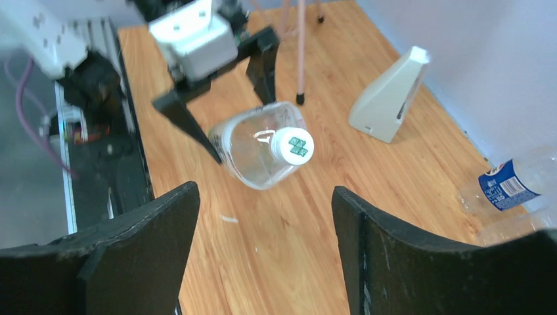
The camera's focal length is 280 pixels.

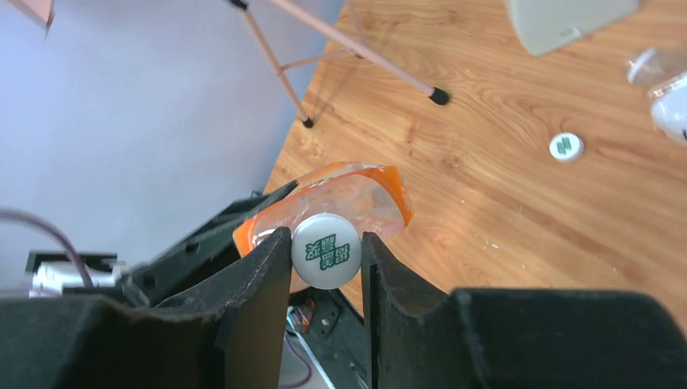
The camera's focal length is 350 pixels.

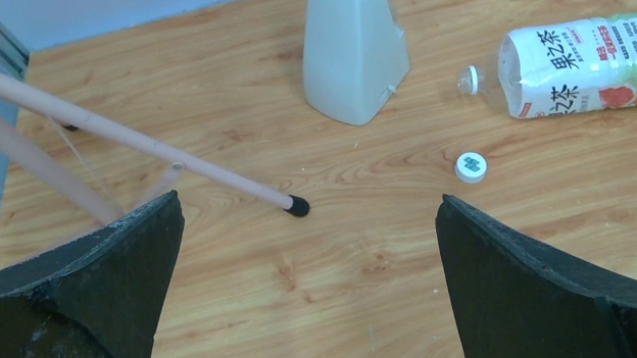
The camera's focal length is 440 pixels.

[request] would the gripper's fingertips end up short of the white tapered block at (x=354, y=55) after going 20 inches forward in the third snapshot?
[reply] no
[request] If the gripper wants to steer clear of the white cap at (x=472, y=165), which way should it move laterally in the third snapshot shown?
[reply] left
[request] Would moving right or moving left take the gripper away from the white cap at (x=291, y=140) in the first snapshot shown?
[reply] left
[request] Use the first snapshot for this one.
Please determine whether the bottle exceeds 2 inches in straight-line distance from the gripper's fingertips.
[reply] yes
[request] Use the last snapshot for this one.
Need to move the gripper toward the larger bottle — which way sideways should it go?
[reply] right
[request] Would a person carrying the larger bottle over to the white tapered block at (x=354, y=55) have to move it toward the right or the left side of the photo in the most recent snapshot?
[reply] left
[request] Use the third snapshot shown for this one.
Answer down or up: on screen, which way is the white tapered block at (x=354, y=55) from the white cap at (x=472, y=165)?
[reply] up
